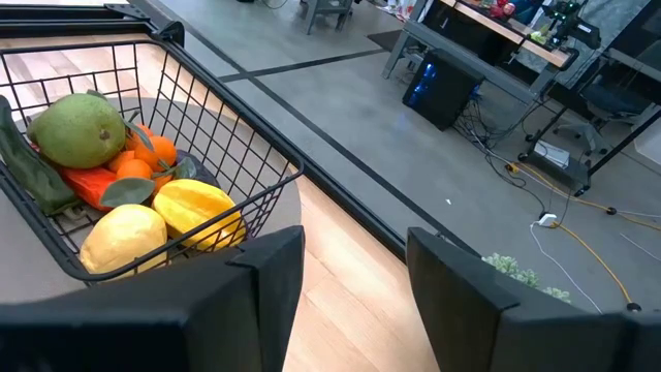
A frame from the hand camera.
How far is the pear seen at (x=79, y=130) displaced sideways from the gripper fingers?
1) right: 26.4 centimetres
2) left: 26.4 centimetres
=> 2) left: 26.4 centimetres
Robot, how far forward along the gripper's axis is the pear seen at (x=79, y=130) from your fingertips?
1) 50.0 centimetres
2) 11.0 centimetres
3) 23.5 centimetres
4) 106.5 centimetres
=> 3) 23.5 centimetres
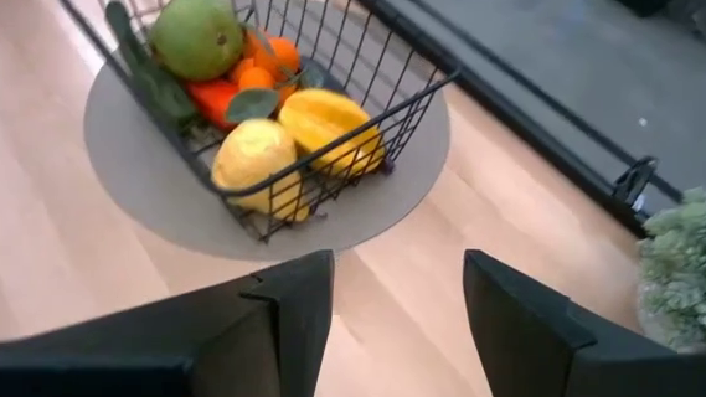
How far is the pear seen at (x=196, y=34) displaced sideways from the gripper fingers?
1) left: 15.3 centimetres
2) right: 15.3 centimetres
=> 1) left: 15.3 centimetres
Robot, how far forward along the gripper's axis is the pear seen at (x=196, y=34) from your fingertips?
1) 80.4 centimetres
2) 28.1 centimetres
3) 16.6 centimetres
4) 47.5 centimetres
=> 2) 28.1 centimetres
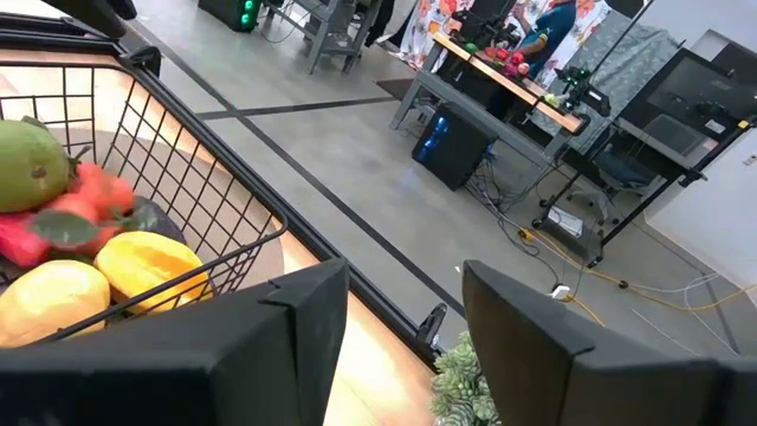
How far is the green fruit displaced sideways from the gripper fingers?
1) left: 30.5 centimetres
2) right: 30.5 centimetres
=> 1) left: 30.5 centimetres
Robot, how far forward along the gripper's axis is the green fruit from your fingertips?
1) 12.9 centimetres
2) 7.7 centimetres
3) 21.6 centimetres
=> 3) 21.6 centimetres
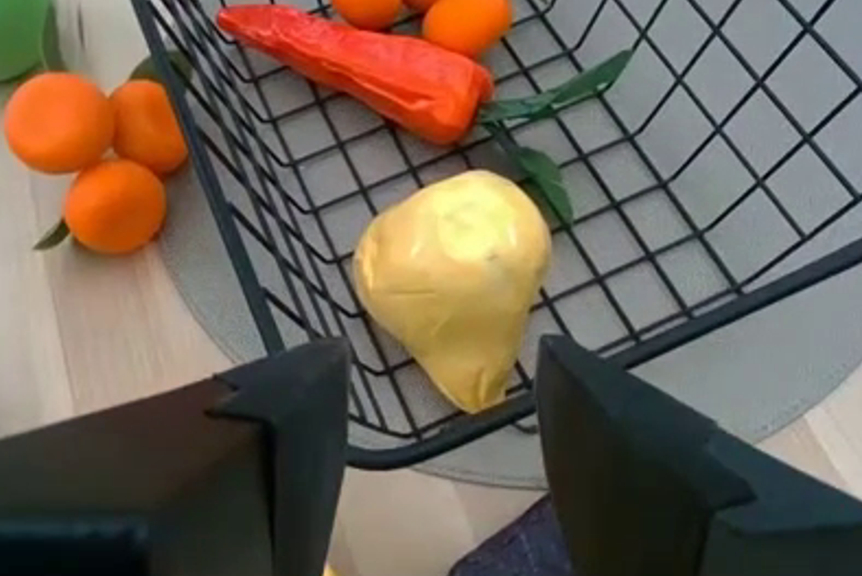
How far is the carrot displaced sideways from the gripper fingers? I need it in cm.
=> Left: 1.0 centimetres.
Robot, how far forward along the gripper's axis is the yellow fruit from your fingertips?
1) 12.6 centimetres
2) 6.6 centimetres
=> 1) 12.6 centimetres
